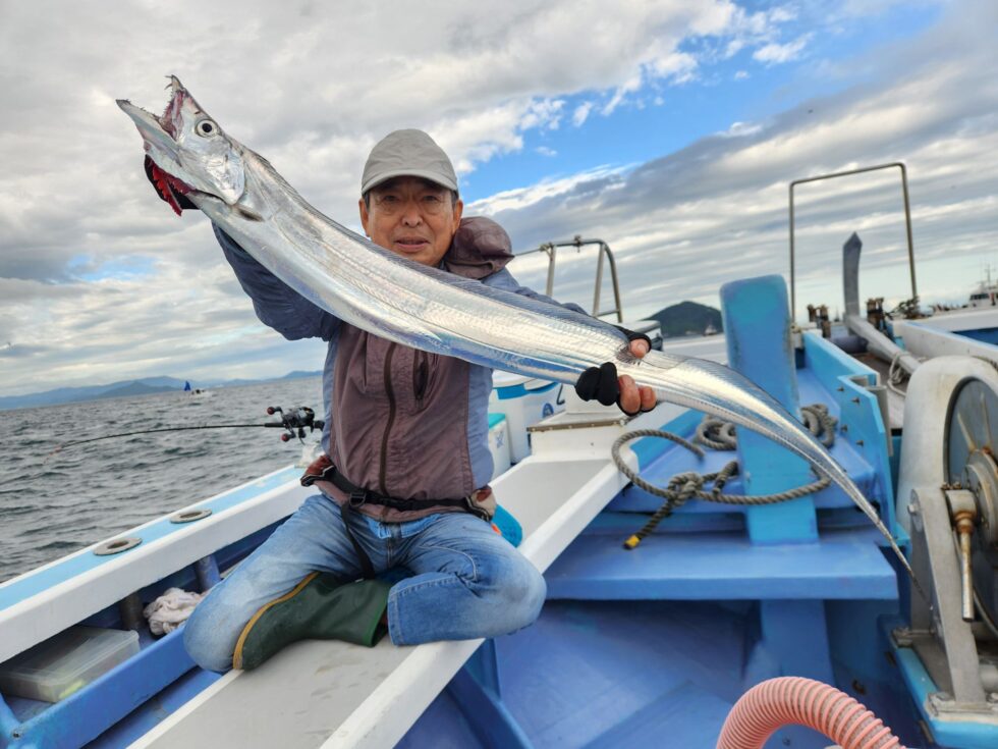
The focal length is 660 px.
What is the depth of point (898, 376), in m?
2.355
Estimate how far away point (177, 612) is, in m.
1.135
